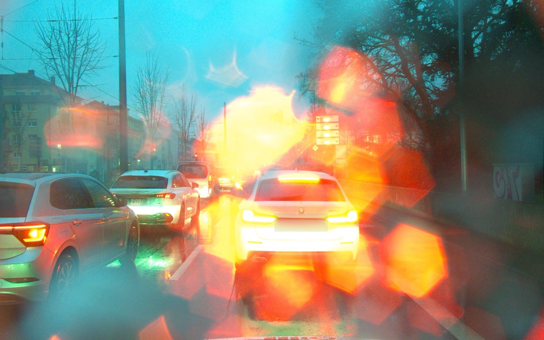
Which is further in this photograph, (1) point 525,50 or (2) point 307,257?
(1) point 525,50

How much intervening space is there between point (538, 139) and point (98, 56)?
1199 centimetres

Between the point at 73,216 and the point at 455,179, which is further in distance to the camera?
the point at 455,179

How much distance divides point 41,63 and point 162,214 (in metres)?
6.94

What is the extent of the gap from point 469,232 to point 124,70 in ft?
47.8

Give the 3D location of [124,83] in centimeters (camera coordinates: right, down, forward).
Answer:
(-627, -329, 1884)

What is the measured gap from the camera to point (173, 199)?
10.6m

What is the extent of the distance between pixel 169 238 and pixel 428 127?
9.51 m

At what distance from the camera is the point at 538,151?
42.8ft

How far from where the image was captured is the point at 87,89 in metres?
14.0

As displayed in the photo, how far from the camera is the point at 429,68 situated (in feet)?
49.1

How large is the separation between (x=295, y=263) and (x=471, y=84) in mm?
10568

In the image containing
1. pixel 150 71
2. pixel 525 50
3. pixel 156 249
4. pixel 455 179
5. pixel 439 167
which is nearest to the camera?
pixel 525 50

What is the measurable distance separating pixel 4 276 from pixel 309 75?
32671 millimetres

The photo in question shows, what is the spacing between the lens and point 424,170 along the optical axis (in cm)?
1833

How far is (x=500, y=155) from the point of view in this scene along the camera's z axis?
1351cm

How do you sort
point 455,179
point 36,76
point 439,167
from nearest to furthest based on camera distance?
point 36,76 < point 455,179 < point 439,167

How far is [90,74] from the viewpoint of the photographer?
13.8 m

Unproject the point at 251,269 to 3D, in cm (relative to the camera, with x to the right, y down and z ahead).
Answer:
(-32, 127, 597)

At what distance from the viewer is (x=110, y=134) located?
5348cm

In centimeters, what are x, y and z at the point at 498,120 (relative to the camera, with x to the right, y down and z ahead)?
(692, -139, 1424)

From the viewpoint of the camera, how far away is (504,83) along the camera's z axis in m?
11.2

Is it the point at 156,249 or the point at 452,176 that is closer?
the point at 156,249
